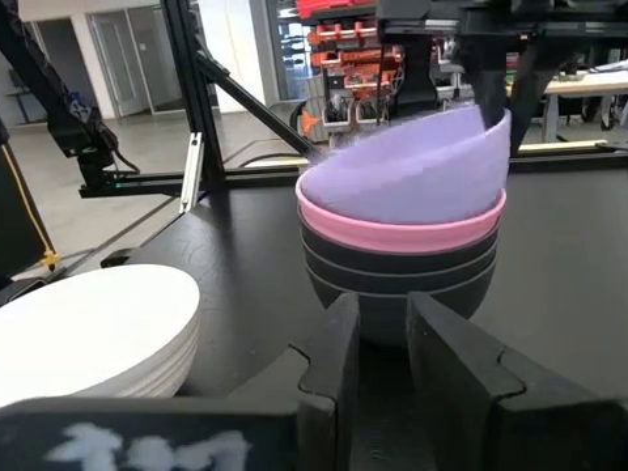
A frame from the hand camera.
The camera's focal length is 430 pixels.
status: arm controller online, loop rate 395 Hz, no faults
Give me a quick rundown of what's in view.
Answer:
A black tabletop holds a stack of bowls, black ones below with a pink and a purple one on top, and a stack of white dishes sits to the left. Dark gripper fingers are in the foreground and another dark gripper reaches in from above at the purple bowl. Behind is a workshop-like room with black framing, red and orange items on a rack, and a workbench.
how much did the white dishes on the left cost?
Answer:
can't tell from a photo
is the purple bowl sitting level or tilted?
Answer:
tilted
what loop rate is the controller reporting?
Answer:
395 Hz
Judging from the image, how far is point (187, 347) from the pink bowl at (398, 236)?
Answer:
14.8 cm
